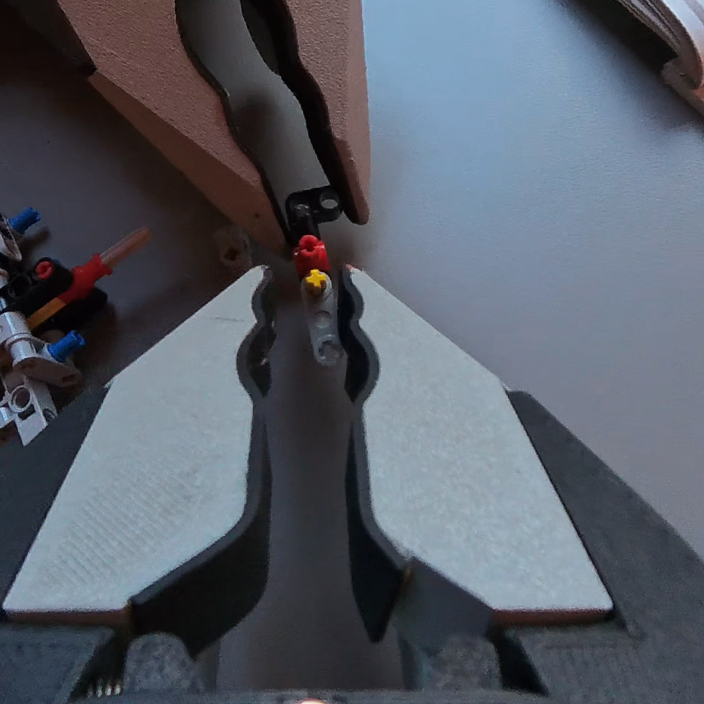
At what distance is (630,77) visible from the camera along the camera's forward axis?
0.169 m

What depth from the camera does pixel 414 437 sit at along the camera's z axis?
8.8cm

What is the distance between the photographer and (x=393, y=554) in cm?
7.1

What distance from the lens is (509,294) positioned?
0.518ft

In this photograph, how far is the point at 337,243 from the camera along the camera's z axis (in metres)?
0.171

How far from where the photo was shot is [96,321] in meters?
0.178

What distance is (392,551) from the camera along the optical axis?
71 mm

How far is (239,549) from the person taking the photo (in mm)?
71

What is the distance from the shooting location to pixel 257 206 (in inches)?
5.79
